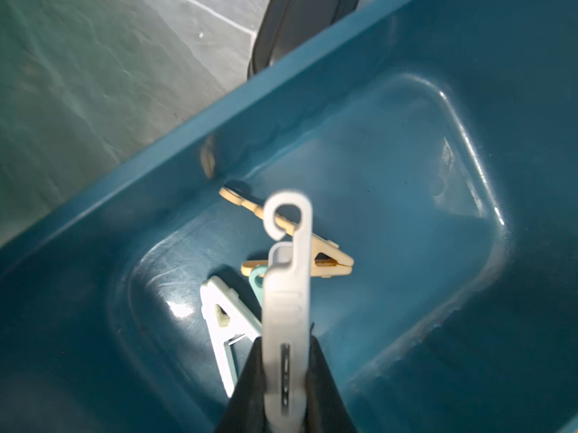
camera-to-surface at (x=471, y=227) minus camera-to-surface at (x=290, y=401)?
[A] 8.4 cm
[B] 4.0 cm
A
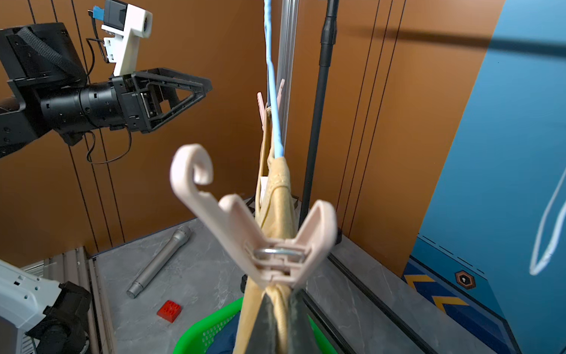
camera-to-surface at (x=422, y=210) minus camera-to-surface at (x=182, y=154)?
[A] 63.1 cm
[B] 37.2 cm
A
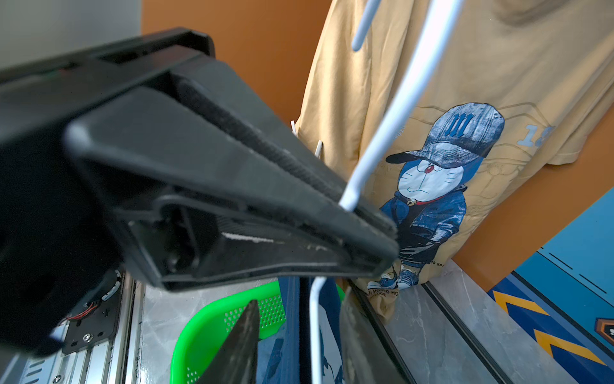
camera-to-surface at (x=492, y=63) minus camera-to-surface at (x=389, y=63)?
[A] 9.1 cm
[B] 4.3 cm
B
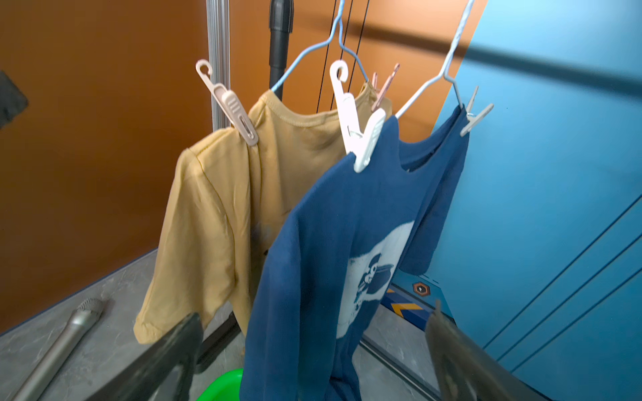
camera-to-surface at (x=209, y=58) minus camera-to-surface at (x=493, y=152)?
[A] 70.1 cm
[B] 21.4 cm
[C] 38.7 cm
B
